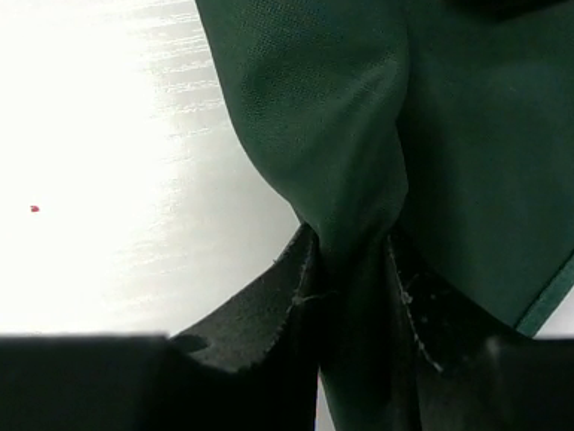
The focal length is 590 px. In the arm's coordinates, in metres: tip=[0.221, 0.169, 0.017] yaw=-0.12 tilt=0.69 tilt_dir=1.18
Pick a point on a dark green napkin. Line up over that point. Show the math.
Dark green napkin: pixel (507, 142)
Where the gripper would land: (350, 228)
Offset right in the picture ≈ 0.047 m
Offset up in the picture ≈ 0.018 m
Picture right, in the arm's axes = (cos(yaw), sin(yaw)) = (cos(-0.12), sin(-0.12)) = (0.993, -0.120)
Picture up, in the arm's axes = (-sin(yaw), cos(yaw)) = (0.120, 0.993)
Move = offset right * picture right + offset up * picture up = 0.047 * (0.993, -0.120) + 0.018 * (0.120, 0.993) = (0.049, 0.012) m
Target = tip + move = (0.221, 0.169) + (0.049, 0.012) = (0.270, 0.181) m
Distance to move = sqrt(0.049^2 + 0.012^2) = 0.050 m
Already lined up (within 0.02 m)? 0.050 >= 0.02, so no
